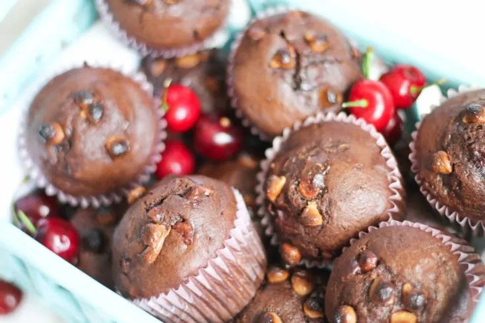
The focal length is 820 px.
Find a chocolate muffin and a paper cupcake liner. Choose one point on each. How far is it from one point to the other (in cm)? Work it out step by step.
Chocolate muffin: at (327, 188), depth ≈ 37.5 cm
Paper cupcake liner: at (317, 120), depth ≈ 40.8 cm
Gap in the image plane ≈ 3.3 cm
Depth gap = 40.8 − 37.5 = 3.3 cm
Distance = √(gap in the image plane² + depth gap²) = √(3.3² + 3.3²) = 4.7 cm
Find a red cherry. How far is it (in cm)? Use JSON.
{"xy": [371, 103], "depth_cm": 41.2}
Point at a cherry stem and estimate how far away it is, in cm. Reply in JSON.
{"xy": [420, 88], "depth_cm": 42.2}
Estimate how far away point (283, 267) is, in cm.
39.3
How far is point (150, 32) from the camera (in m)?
0.430
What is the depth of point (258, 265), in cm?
39.4
